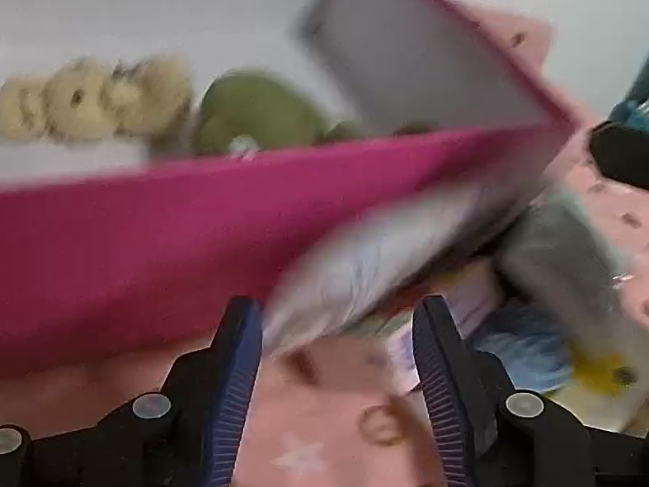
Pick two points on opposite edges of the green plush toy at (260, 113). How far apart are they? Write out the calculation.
Real size ≈ 6.1 cm
Edges: (199, 113), (322, 113)
Apparent size = 322 - 199 = 123 px
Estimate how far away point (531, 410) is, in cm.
7.4
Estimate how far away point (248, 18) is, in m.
0.38
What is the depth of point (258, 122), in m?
0.23
